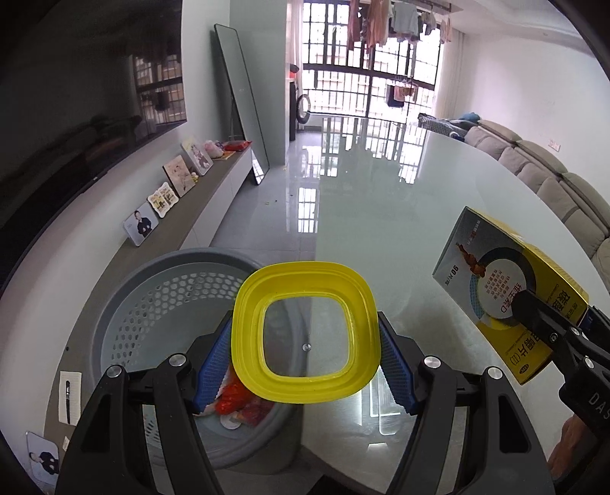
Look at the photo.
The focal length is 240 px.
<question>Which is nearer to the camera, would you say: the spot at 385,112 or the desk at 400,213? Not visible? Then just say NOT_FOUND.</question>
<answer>The desk at 400,213.</answer>
